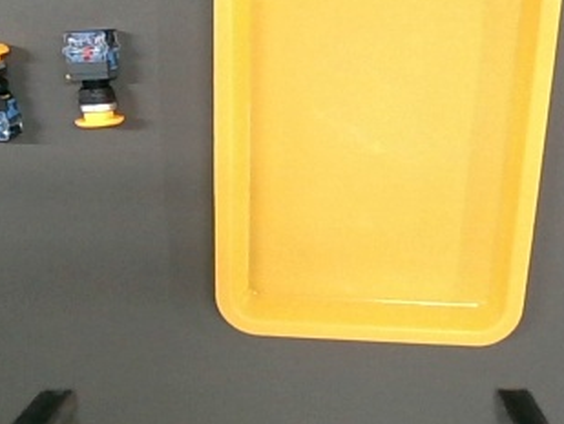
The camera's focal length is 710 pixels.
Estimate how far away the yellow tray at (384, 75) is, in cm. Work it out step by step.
True size ≈ 26.3 cm
Edges: (216, 134), (542, 149)
Size in pixels = √((542 - 216)² + (149 - 134)²) = 326 px
Depth = focal length × true size / size in pixels = 710 × 26.3 / 326 = 57.3 cm
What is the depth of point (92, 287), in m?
0.65
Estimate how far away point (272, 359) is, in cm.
65.9
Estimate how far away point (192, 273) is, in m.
0.64
